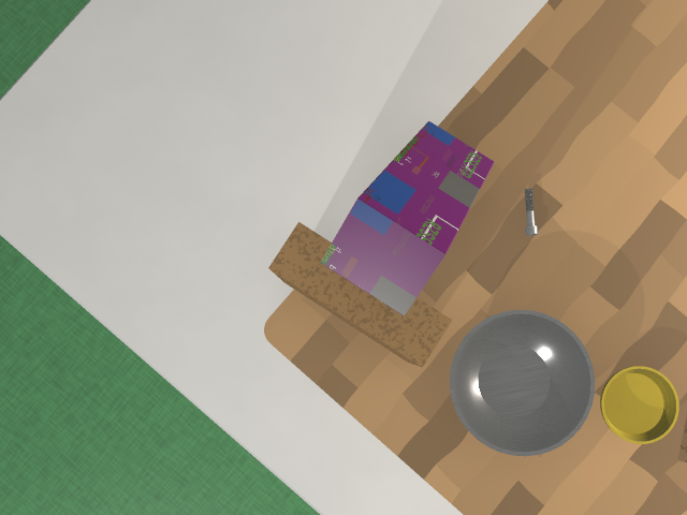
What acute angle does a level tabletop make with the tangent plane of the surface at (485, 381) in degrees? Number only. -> 0
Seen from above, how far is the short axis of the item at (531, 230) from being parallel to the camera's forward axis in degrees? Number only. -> 87
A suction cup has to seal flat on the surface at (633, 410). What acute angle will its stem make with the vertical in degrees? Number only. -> 0
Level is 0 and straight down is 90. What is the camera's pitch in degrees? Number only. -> 84
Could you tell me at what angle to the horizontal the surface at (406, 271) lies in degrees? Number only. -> 33
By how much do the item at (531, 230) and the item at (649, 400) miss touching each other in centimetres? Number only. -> 11.6
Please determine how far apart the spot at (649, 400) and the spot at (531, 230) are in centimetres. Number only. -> 15.4
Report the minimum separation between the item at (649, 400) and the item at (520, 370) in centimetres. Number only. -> 1.6
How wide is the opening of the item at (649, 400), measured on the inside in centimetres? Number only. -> 5.2
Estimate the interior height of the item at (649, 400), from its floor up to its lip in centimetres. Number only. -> 1.4
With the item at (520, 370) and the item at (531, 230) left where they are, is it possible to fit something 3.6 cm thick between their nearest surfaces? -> Yes
